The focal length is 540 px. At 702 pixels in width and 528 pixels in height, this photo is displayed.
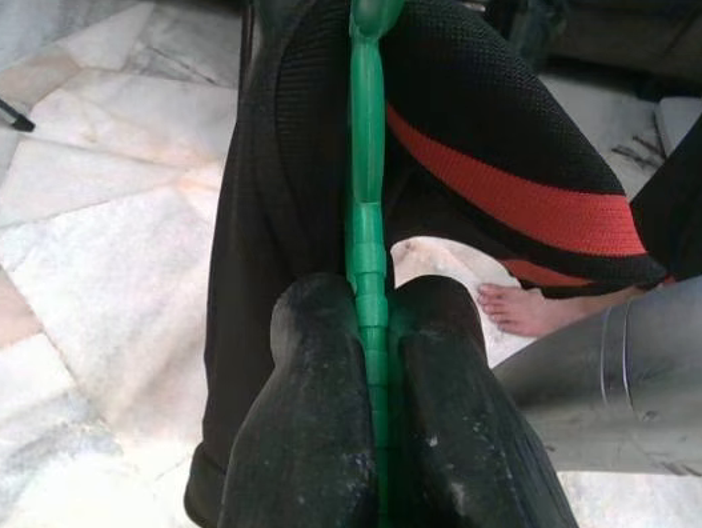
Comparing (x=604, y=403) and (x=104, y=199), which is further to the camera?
(x=104, y=199)

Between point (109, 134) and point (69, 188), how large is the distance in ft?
0.487

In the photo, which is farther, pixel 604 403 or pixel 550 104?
pixel 604 403

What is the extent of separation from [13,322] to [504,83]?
873 mm

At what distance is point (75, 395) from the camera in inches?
28.73

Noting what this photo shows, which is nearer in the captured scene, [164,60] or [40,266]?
[40,266]

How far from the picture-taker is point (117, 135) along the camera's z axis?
101.8 cm

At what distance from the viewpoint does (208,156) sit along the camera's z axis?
3.343 ft

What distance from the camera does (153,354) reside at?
0.784m

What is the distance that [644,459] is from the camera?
0.292 meters

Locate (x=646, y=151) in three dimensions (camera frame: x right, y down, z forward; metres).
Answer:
(0.665, -0.253, 1.236)

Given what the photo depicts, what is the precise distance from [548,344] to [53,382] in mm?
692

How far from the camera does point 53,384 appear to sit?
733mm

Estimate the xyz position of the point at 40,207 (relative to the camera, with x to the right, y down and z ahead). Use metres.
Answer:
(-0.541, -0.099, 0.901)

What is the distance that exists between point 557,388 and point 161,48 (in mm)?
1166

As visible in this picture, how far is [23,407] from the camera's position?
70.9 centimetres

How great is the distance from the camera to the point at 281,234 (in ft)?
0.378

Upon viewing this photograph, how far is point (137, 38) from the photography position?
1.193 meters

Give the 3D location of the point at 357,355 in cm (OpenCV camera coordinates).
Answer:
(0.1, 1.2, 7.0)

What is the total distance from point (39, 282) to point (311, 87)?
873mm

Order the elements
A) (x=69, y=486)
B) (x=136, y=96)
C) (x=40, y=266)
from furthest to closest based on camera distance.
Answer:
(x=136, y=96) → (x=40, y=266) → (x=69, y=486)

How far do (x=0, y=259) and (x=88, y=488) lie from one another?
414mm

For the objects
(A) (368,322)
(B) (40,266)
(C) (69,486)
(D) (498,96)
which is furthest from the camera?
(B) (40,266)
